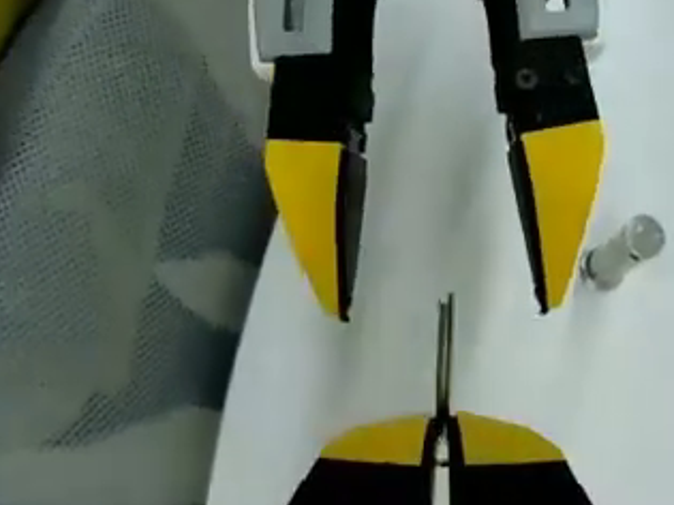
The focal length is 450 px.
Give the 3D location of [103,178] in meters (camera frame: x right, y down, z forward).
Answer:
(-0.127, -0.036, 0.218)

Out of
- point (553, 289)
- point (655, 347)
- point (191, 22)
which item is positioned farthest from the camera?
point (191, 22)

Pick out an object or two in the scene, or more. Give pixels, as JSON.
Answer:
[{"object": "cotter pin", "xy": [446, 337]}]

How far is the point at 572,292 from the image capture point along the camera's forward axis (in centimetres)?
21.6

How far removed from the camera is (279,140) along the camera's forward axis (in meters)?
0.111

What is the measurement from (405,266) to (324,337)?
59 millimetres

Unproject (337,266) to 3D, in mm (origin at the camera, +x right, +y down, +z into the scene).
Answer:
(0, 3, 114)

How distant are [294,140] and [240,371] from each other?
0.177 metres

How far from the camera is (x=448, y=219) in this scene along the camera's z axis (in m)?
0.244

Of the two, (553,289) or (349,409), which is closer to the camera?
(553,289)

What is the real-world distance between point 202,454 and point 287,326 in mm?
119

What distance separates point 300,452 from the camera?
233 millimetres

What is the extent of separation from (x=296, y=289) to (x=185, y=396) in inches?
4.24

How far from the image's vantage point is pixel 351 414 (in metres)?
0.231

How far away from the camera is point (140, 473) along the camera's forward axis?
0.239m

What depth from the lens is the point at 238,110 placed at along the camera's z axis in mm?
277

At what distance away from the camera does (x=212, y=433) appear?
287 mm

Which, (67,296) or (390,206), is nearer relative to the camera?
(67,296)
